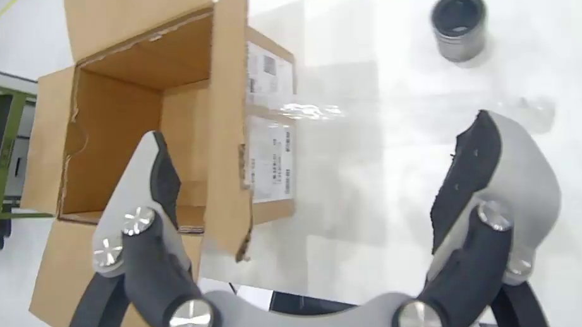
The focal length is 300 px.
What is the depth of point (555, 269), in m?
0.271
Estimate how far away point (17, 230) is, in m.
2.134
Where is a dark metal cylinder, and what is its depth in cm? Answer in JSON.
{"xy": [459, 14], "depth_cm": 28.4}
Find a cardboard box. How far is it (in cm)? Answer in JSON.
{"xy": [161, 55], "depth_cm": 42.3}
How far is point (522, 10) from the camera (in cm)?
31.8
